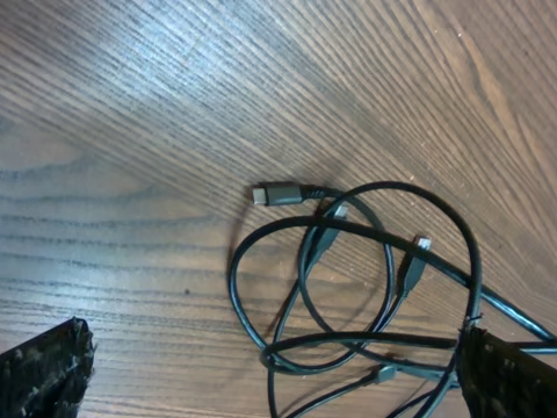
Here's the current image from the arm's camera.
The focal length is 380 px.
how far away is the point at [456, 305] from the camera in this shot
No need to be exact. 34 cm
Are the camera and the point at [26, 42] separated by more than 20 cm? No
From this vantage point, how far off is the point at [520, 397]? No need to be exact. 7 cm
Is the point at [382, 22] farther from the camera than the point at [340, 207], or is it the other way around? The point at [340, 207]
